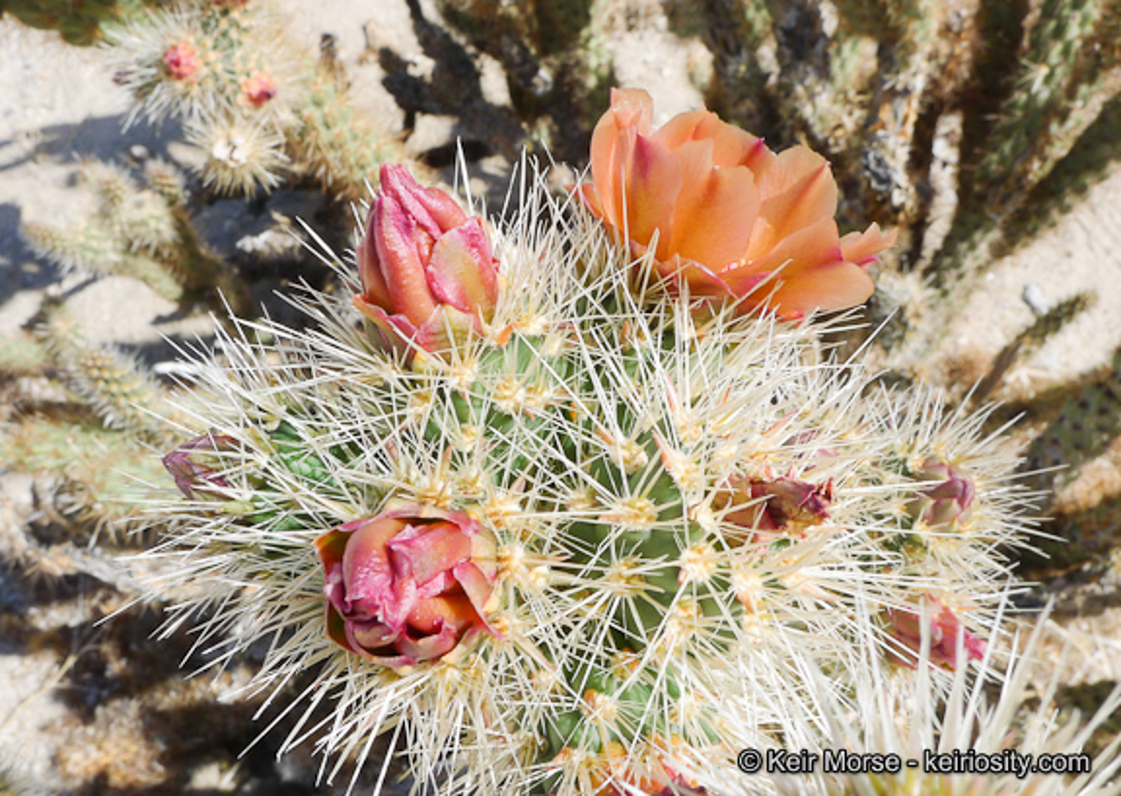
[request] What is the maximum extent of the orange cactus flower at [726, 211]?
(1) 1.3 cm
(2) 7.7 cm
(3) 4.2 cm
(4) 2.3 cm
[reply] 3
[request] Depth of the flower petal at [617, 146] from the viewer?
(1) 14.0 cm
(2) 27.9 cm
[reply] 1
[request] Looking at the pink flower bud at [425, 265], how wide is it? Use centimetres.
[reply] 1.9 cm.
